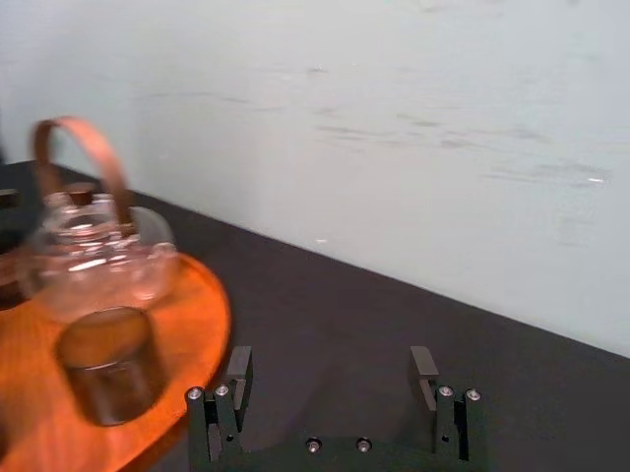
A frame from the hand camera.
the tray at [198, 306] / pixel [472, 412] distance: 312mm
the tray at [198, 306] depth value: 399mm
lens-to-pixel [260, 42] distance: 445mm
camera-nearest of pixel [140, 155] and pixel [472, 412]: Pixel [472, 412]
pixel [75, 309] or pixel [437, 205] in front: Pixel [75, 309]
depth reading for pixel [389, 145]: 411mm
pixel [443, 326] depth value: 385mm
